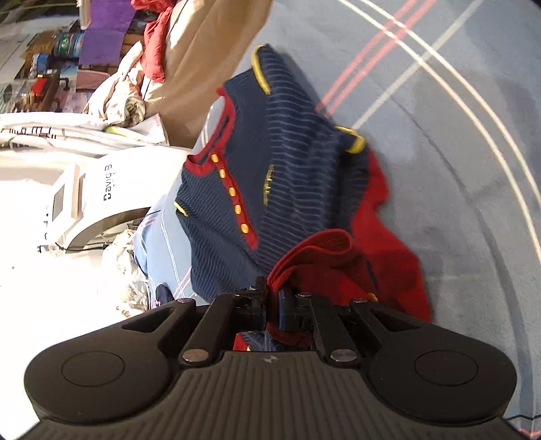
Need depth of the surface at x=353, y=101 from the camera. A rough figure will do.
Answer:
18 centimeters
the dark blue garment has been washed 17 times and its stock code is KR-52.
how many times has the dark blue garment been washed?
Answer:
17 times
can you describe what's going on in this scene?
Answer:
a black gripper is reaching over a grey surface with stripes running across it, where some dark blue fabric with red and yellow details is lying. there's a white machine off to the left, and a cluttered area in the top left corner.
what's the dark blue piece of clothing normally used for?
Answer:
it's for wearing on your body.
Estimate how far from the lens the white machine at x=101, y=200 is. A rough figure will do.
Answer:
84 centimeters
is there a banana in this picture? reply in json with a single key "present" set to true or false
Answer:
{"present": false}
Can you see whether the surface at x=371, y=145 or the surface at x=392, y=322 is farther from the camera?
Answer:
the surface at x=371, y=145
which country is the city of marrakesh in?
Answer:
morocco
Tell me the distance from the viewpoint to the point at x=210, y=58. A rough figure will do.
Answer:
85 centimeters
